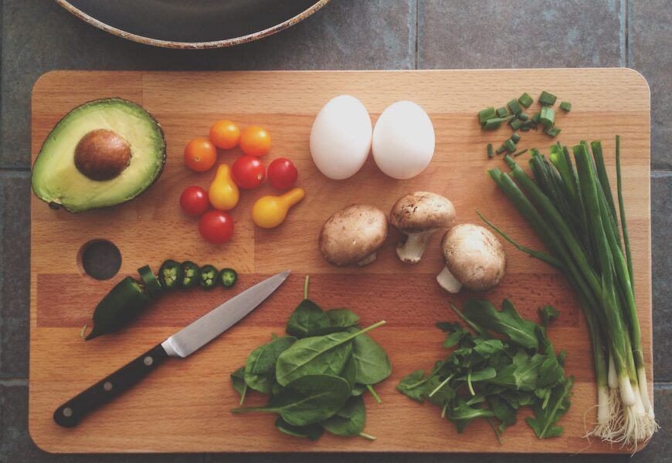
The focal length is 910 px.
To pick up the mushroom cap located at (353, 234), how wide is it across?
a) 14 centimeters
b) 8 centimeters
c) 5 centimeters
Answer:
c
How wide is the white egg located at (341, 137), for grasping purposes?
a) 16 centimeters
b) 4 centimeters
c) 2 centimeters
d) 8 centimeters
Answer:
b
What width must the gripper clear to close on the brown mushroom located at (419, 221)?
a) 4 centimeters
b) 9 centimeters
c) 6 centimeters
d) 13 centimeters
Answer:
a
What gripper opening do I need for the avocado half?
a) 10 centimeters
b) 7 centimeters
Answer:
b
